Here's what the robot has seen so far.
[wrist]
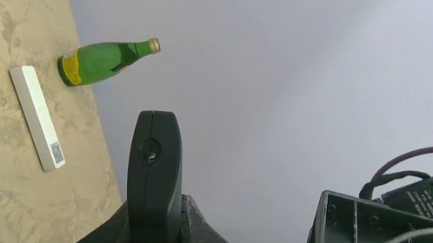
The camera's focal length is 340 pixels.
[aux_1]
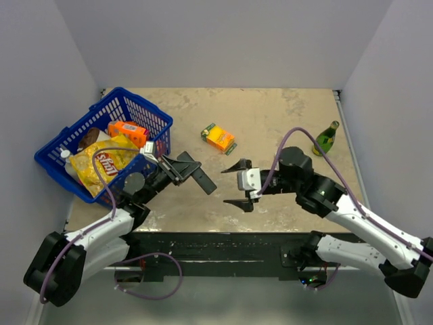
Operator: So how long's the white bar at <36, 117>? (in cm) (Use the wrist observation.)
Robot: 14.7 cm
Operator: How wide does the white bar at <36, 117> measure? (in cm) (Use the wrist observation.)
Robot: 3.3 cm
